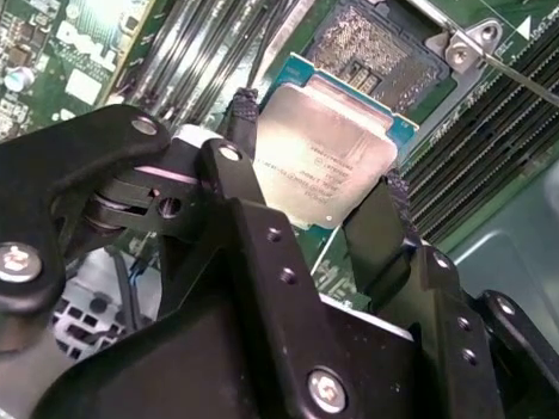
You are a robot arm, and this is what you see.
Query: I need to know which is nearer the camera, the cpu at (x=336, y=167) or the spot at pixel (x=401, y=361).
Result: The spot at pixel (x=401, y=361)
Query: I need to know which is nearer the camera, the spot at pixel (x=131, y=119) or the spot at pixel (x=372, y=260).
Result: The spot at pixel (x=131, y=119)
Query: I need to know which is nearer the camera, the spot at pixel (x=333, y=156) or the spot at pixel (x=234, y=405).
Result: The spot at pixel (x=234, y=405)
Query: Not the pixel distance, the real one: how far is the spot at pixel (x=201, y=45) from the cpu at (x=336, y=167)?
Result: Approx. 0.082m
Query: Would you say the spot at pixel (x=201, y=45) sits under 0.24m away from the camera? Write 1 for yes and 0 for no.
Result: 1
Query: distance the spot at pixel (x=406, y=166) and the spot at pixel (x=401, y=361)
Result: Approx. 0.136m
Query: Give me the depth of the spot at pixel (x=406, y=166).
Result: Approx. 0.210m
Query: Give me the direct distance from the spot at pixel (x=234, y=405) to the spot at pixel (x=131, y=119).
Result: Approx. 0.067m
